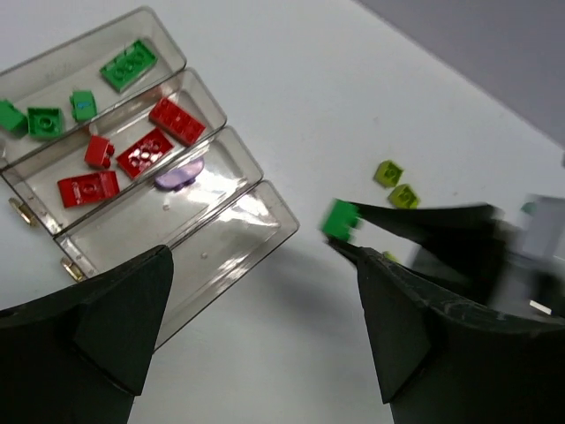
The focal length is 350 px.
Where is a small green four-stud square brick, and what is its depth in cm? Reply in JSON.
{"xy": [389, 172], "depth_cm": 54.6}
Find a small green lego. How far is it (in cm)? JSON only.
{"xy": [120, 72], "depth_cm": 41.9}
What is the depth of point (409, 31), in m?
0.58
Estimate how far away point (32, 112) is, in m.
0.38
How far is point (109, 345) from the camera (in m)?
0.10
